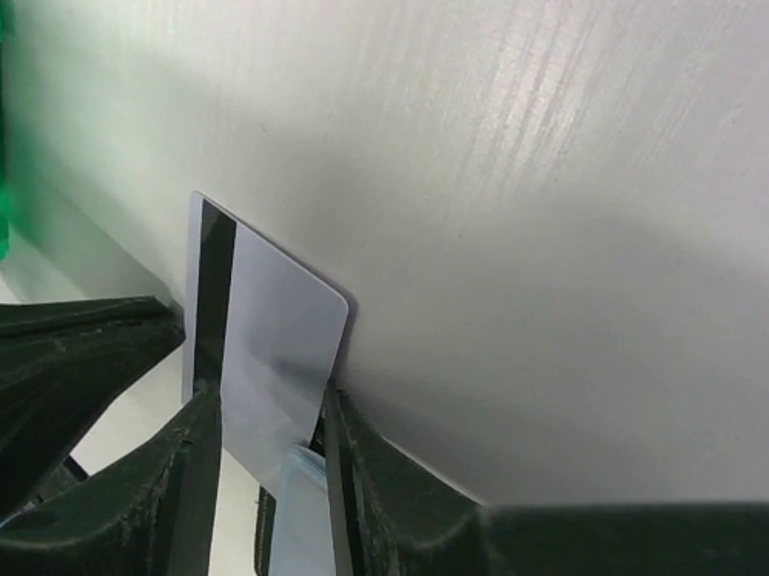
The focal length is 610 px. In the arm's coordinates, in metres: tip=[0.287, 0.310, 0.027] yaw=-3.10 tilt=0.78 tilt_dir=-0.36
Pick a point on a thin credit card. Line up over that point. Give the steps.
Thin credit card: at (267, 324)
Spot straight below the gripper: (304, 377)
Gap right in the image ≈ -0.013 m
Gap up in the image ≈ 0.012 m
Image right, in the arm's axes = (cos(yaw), sin(yaw)) = (cos(-3.10), sin(-3.10)) = (-0.999, -0.042)
Image up, in the arm's axes = (-sin(yaw), cos(yaw)) = (0.042, -0.999)
Move = gap right × image right + gap up × image up = -0.013 × (-0.999, -0.042) + 0.012 × (0.042, -0.999) = (0.013, -0.011) m
New position = tip + move = (0.287, 0.310) + (0.013, -0.011) = (0.300, 0.299) m
Distance to move = √(0.013² + (-0.011)²) = 0.017 m
Lined up before moving (within 0.02 m)? 0.017 < 0.02, so yes
